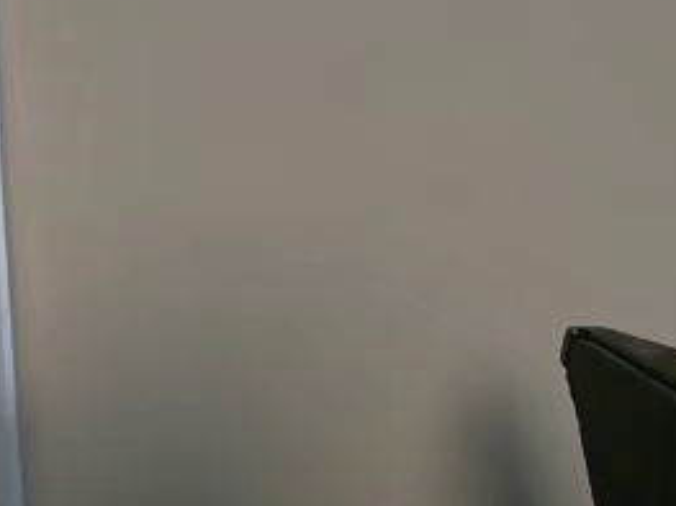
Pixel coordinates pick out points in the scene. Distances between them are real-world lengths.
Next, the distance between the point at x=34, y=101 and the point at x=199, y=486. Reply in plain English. Straight-line distance, the point at x=34, y=101 to the point at x=199, y=486: 7.9 cm.
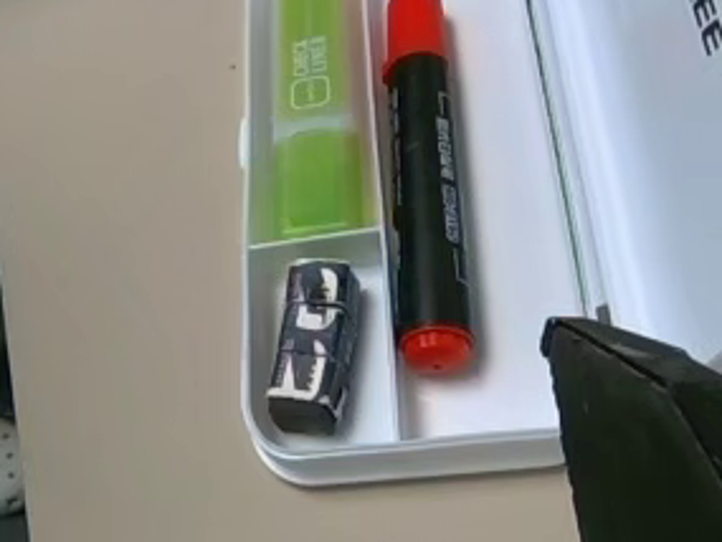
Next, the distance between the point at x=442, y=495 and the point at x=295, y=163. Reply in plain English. Straight-line distance, the point at x=442, y=495 to the point at x=295, y=163: 9.8 cm.
